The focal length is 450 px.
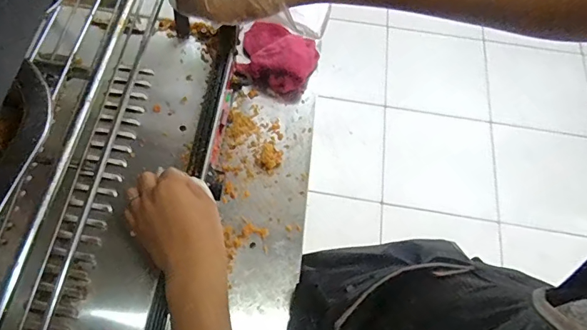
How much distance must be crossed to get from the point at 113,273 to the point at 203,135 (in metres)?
0.20

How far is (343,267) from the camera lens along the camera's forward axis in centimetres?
58.3

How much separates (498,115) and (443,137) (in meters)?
0.19

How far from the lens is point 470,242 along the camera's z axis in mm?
1565

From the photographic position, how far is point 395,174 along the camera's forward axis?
5.511 ft

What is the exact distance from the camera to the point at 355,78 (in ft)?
5.66

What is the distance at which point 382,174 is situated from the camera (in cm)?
166.3

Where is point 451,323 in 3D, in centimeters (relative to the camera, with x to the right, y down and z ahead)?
(10.7, 10.9, 32.8)

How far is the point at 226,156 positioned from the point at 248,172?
0.04 meters

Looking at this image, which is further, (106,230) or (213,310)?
(106,230)

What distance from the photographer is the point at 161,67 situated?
586 mm

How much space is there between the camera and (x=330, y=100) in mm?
1658

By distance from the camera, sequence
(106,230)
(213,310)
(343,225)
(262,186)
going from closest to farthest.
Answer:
(213,310) → (106,230) → (262,186) → (343,225)

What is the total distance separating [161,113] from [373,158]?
120.5 centimetres

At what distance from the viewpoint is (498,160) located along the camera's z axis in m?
1.68

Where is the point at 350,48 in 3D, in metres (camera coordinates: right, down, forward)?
(0.200, -0.425, 1.665)

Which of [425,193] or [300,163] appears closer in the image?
[300,163]

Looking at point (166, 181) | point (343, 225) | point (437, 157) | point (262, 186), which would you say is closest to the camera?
point (166, 181)

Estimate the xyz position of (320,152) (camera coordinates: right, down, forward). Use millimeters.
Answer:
(88, -44, 1594)

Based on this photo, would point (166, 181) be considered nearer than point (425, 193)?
Yes

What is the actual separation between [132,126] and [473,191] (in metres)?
1.40

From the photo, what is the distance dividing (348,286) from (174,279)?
21.6 cm

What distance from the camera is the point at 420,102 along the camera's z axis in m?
1.72
